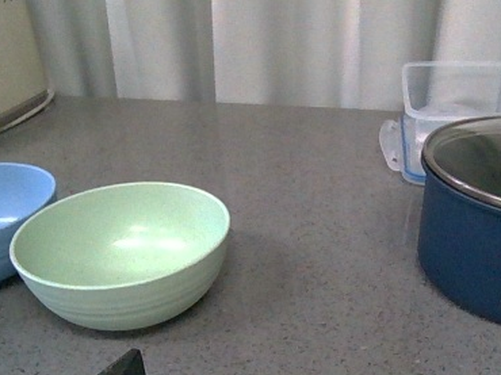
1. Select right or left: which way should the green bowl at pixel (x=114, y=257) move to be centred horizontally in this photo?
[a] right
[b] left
[a]
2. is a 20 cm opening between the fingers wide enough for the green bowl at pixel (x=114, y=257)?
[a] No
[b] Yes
[b]
